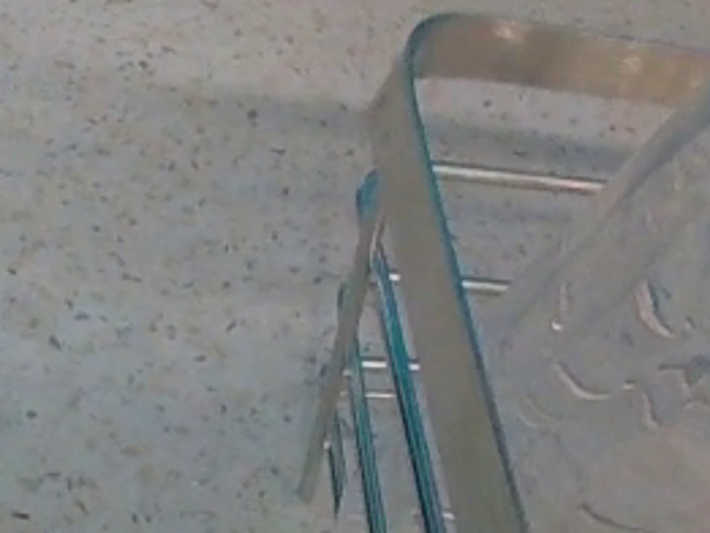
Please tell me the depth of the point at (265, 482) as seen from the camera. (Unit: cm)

24.6

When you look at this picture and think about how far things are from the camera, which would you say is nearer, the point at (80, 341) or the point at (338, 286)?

point at (80, 341)

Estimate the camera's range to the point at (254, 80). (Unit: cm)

34.2

